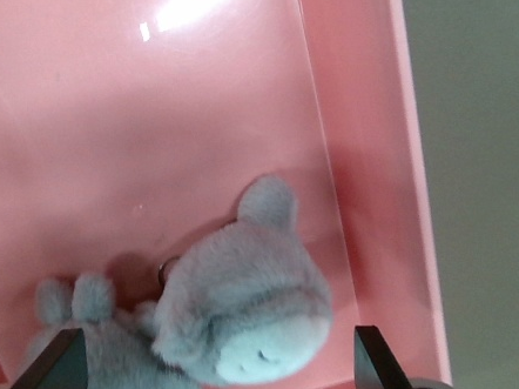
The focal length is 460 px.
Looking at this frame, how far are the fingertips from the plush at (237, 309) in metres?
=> 0.033 m from the fingertips.
